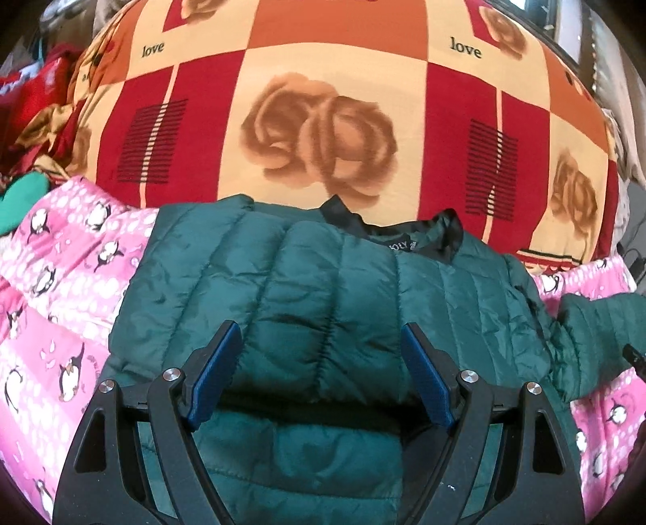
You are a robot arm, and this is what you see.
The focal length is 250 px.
Of point column 436, row 312 and point column 244, row 170, the one farther from the camera is point column 244, row 170.
The 3D distance between point column 512, row 207 and point column 416, row 292 comes to 27 cm.
From the viewpoint of this photo, point column 267, row 77 is 26 cm away.
Point column 343, row 387 lies at roughly 13 cm from the camera.
Point column 416, row 292 is at a depth of 19 cm.
The photo places point column 178, row 425 at a depth of 5 cm.
Looking through the camera, point column 512, row 207 is about 30 cm away.
